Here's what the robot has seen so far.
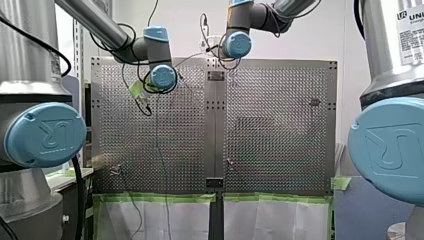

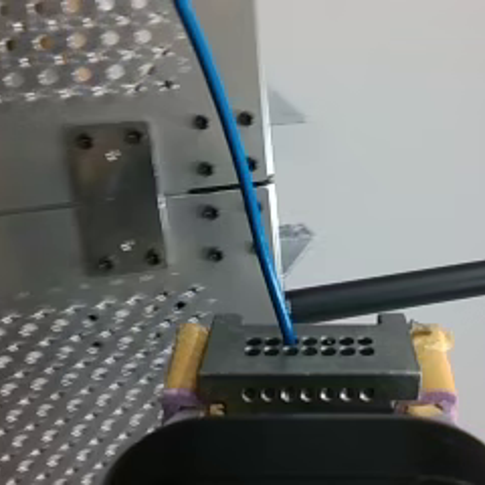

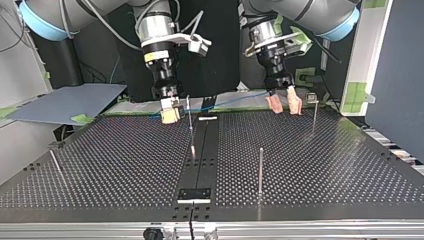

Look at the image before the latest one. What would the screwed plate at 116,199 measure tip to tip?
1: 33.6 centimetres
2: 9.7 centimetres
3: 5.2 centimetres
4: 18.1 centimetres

2

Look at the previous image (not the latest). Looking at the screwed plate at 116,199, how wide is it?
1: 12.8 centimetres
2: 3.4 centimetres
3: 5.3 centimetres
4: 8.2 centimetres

3

